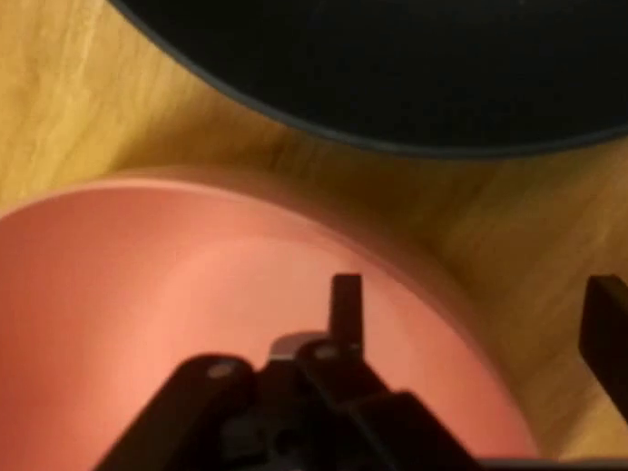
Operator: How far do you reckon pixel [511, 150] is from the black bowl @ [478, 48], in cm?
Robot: 3.9 centimetres
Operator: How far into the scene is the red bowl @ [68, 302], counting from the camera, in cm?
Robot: 20.7 centimetres
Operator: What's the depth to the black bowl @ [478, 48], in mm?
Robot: 148 millimetres
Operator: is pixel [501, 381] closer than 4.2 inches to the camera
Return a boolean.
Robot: false
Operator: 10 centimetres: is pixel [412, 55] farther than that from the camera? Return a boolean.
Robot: true
